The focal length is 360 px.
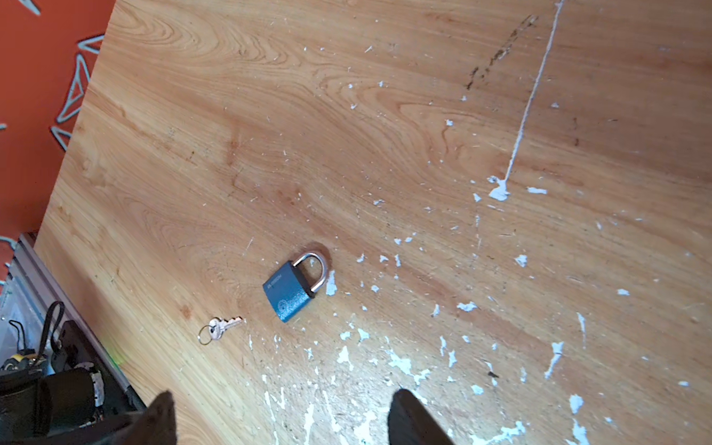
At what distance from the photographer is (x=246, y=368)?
0.331 m

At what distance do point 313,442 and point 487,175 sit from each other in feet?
0.779

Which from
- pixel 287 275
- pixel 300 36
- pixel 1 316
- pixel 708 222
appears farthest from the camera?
pixel 1 316

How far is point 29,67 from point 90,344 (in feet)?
1.278

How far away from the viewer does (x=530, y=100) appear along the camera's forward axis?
0.264 meters

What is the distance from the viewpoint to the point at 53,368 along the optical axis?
432mm

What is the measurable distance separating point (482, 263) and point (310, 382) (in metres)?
0.164

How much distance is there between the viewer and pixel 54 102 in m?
0.482

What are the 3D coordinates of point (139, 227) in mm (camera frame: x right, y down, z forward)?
(-269, 6, 401)

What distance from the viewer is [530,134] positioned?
0.263 m

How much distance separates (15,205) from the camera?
1.616 feet

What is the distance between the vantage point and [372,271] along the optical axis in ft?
0.967

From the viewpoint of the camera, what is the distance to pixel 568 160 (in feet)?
0.837

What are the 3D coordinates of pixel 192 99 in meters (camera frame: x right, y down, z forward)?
(-0.191, -0.134, 0.383)

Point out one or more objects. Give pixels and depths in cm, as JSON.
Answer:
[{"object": "loose key", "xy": [220, 326], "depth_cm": 34.3}, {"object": "blue padlock", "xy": [286, 296], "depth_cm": 30.5}]

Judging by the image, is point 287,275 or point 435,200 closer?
point 435,200

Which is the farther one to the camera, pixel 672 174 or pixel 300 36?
pixel 300 36

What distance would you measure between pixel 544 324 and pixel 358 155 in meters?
0.167
